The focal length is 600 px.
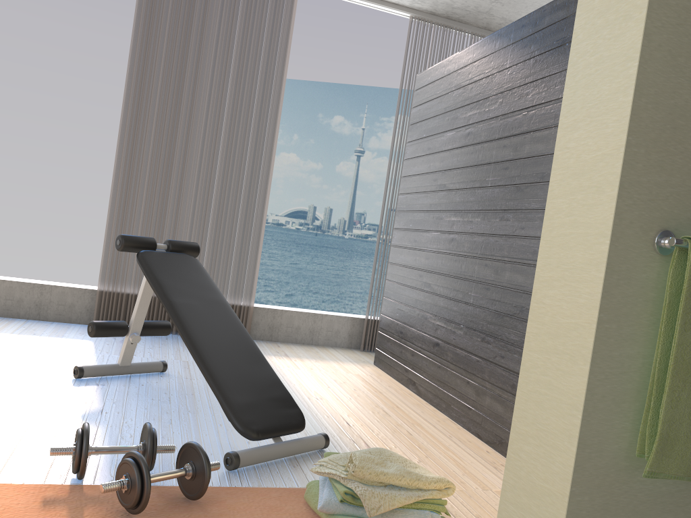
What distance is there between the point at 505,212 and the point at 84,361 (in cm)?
240

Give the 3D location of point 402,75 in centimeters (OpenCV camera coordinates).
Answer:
(46, -147, 480)

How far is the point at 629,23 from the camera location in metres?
1.07

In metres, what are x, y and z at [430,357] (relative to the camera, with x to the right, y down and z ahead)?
(0.51, 0.58, 3.55)

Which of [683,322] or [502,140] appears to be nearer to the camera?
[683,322]

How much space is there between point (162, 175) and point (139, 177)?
0.16 metres

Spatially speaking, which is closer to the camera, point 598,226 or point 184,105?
point 598,226

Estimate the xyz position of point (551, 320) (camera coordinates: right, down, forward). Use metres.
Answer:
(0.40, 0.12, 1.17)

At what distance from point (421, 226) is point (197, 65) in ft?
6.59

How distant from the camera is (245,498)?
193 cm

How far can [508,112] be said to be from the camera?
3.09 m

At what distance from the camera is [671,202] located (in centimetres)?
108

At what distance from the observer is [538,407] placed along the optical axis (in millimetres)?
1171

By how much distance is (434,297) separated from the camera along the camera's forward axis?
3.60 meters

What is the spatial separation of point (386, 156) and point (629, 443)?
110ft

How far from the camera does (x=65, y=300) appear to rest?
4256mm

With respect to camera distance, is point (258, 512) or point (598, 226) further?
point (258, 512)

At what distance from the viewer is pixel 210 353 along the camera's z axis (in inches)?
97.4

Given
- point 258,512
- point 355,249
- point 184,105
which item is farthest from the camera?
point 355,249

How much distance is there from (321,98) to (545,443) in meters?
35.0

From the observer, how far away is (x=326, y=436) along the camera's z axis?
2.47m

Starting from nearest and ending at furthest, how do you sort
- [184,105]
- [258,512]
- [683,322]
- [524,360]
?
[683,322], [524,360], [258,512], [184,105]

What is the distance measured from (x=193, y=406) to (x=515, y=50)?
240 cm
